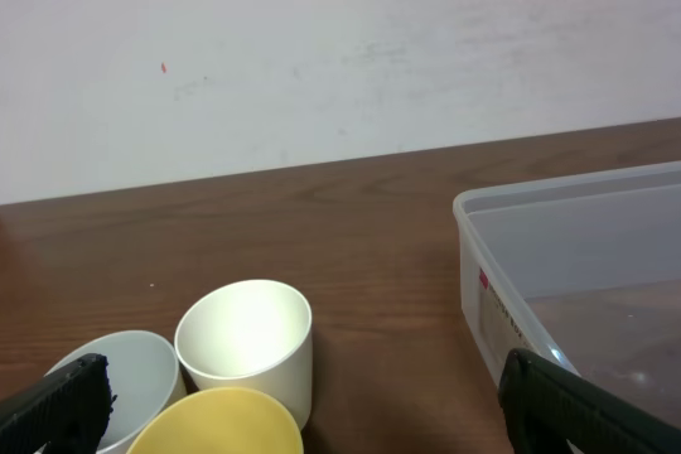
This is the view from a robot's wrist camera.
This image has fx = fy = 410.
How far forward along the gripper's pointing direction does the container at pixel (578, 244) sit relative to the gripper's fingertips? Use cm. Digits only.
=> 19.6
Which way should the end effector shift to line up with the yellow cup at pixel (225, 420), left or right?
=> left
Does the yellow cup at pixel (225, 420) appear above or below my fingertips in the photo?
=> below
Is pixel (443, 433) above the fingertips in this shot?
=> no
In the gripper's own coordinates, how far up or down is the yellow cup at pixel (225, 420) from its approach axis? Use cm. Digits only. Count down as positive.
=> 9.2
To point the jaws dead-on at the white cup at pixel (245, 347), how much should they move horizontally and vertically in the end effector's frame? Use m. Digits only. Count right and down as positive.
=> (-0.034, 0.120)
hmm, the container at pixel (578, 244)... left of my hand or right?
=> right
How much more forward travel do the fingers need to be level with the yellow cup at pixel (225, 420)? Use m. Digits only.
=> 0.060
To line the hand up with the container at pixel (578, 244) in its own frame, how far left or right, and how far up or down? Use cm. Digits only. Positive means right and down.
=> (21.0, 7.1)
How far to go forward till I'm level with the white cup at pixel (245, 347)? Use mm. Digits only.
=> 140
